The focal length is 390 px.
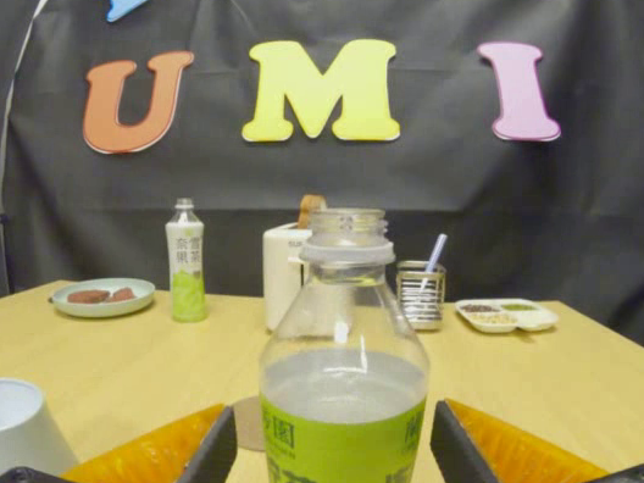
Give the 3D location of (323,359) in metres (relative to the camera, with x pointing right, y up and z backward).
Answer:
(0.000, -0.042, -0.119)

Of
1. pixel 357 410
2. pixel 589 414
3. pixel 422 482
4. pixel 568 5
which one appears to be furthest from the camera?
pixel 568 5

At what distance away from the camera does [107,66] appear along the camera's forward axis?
0.842 metres

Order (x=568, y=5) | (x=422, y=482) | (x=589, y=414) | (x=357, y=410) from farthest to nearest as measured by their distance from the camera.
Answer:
1. (x=568, y=5)
2. (x=589, y=414)
3. (x=422, y=482)
4. (x=357, y=410)

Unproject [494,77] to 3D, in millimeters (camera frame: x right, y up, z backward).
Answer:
(392, 439, -768)

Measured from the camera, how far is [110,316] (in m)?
0.589

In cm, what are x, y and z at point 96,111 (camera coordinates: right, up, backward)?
(-58.5, 38.9, -84.1)

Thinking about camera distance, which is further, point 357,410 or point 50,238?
point 50,238

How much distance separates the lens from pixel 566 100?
738 mm

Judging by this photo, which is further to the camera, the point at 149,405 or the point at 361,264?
the point at 149,405

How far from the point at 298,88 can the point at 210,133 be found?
0.754 feet

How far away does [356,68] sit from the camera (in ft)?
2.691

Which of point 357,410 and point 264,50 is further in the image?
point 264,50

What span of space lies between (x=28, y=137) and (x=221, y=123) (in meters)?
0.601

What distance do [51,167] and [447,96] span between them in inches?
39.36

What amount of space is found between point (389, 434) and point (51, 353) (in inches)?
19.10

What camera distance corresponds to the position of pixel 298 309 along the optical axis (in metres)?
0.134

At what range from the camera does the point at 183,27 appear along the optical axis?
83.7 centimetres

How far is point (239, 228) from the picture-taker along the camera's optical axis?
0.831 meters

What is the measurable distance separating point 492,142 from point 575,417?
68.2cm

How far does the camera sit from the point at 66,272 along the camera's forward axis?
85.9 centimetres

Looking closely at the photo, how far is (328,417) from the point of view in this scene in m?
0.107

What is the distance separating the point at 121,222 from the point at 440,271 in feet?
2.333
